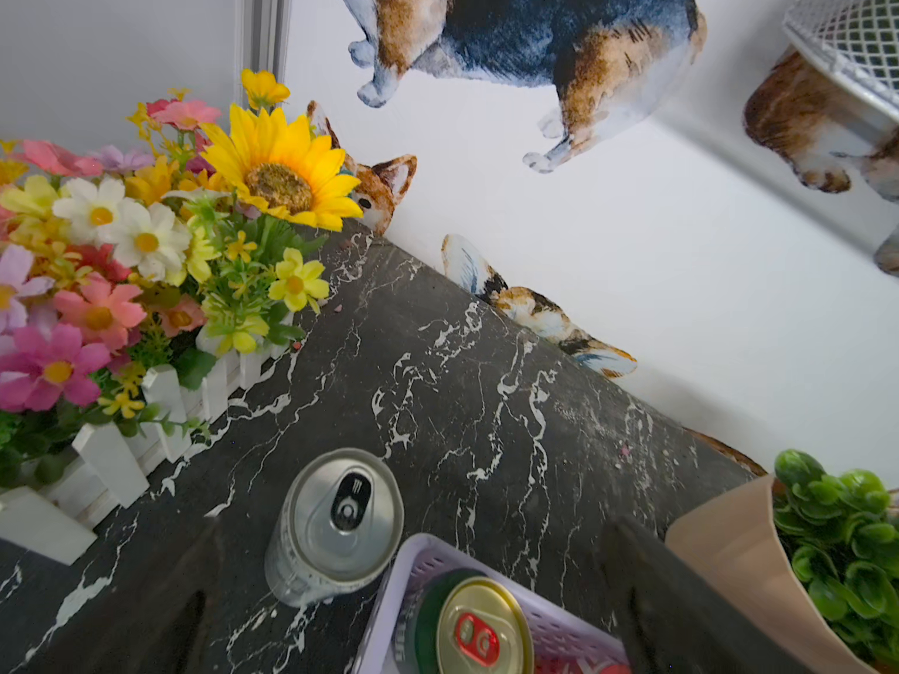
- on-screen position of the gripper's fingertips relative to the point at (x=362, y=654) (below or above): Above
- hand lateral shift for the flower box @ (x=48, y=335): Left by 13.5 cm
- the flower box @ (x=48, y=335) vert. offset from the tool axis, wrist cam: Up by 1.7 cm
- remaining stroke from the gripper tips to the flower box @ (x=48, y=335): 6.2 cm
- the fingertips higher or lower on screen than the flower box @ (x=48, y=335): Lower
